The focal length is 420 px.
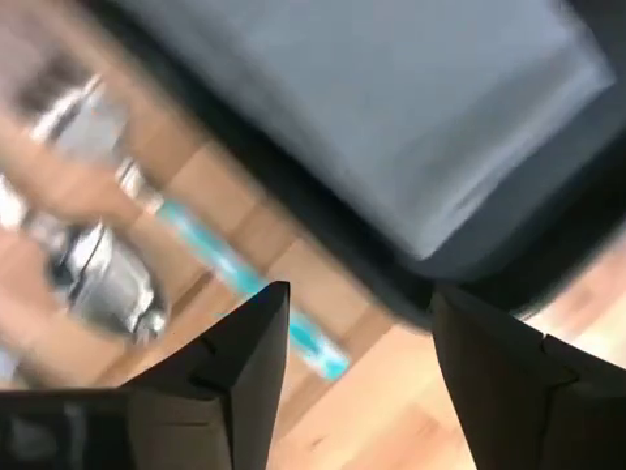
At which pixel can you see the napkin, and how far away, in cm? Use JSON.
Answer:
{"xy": [436, 105], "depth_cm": 18.5}

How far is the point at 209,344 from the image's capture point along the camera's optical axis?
0.235 feet

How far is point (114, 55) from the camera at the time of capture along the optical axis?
0.550ft

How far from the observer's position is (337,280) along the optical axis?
8.40 inches

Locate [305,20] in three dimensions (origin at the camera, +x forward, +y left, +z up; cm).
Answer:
(16.4, 0.3, 8.3)

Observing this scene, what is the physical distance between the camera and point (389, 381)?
0.785 feet

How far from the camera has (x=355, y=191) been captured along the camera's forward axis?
0.19m

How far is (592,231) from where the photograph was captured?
209 millimetres

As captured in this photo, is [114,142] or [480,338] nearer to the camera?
[480,338]

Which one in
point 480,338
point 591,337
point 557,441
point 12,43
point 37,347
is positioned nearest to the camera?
point 557,441

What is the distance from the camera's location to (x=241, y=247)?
0.20 metres

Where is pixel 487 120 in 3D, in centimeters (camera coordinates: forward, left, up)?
(19.4, -8.1, 5.3)

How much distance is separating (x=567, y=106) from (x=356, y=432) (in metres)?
0.21

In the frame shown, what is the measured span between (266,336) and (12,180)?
0.506 feet

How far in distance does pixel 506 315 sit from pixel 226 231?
138 millimetres

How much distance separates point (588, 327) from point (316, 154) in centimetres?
20.3

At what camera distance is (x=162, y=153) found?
18.1 cm

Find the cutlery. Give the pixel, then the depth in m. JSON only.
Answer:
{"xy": [98, 263], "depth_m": 0.187}

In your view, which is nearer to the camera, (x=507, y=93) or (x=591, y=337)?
(x=507, y=93)
